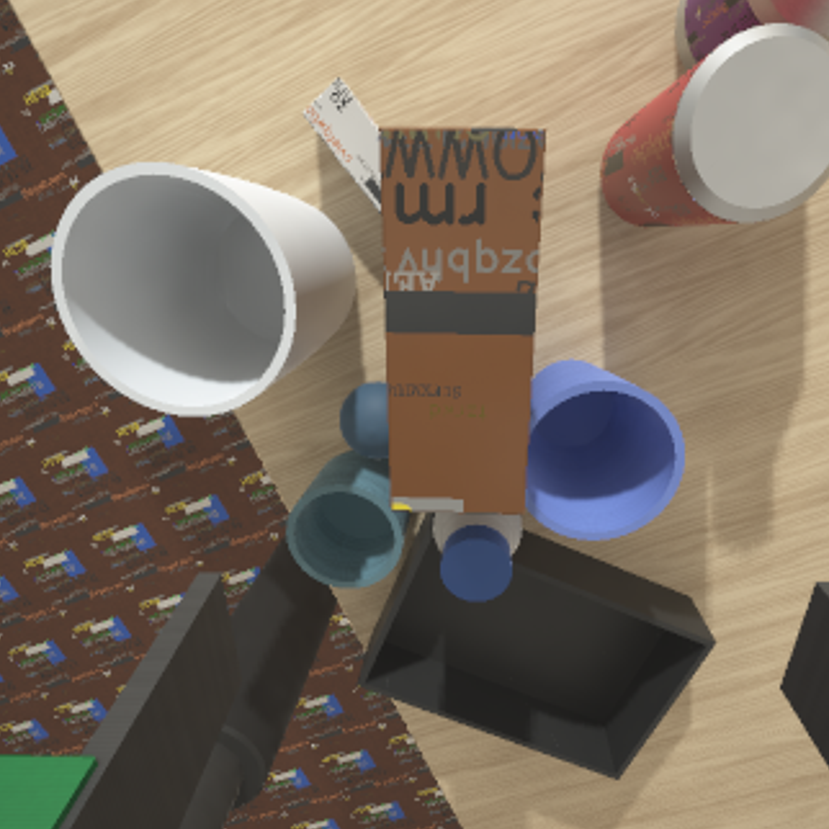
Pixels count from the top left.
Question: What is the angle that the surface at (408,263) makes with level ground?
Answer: Approx. 0 deg.

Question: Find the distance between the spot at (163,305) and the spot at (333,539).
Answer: Approx. 16 cm.

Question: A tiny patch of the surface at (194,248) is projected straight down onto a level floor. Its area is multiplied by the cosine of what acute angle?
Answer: Approx. 87 deg.

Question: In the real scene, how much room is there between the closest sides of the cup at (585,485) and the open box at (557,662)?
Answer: Approx. 5 cm.

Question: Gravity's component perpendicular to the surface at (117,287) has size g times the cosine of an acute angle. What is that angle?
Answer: Approx. 90 deg.

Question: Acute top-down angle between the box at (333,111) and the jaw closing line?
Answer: Approx. 50 deg.

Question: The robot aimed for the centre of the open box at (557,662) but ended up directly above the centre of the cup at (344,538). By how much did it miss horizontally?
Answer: Approx. 14 cm.

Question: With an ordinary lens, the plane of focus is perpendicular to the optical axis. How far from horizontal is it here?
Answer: Approx. 17 deg.

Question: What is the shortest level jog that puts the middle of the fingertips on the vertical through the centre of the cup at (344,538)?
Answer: Approx. 12 cm.

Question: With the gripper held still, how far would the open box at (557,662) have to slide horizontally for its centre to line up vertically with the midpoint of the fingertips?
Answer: Approx. 18 cm.

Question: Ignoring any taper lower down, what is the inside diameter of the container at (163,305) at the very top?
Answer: Approx. 8 cm.

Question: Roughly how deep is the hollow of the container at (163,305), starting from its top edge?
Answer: Approx. 12 cm.

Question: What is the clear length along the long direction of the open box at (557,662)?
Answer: Approx. 17 cm.

